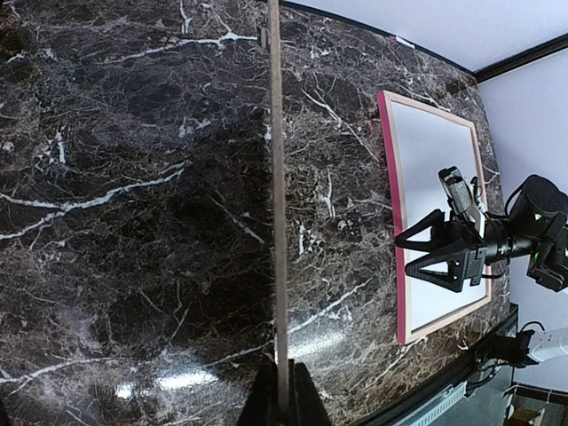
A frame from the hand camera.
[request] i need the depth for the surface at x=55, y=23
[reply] About 27.6cm
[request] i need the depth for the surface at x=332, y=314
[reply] About 40.8cm
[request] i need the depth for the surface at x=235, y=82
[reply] About 38.0cm
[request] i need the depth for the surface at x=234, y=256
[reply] About 35.8cm
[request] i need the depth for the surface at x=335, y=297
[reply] About 41.3cm
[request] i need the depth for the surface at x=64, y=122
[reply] About 28.2cm
